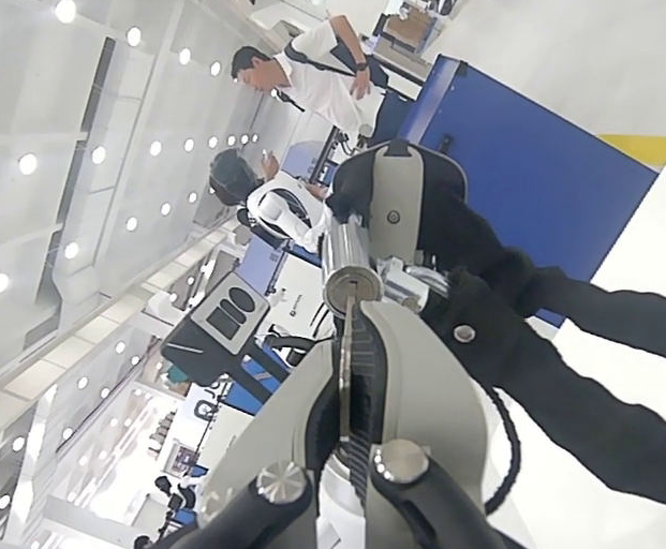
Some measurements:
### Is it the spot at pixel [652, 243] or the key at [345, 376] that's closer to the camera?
the key at [345, 376]

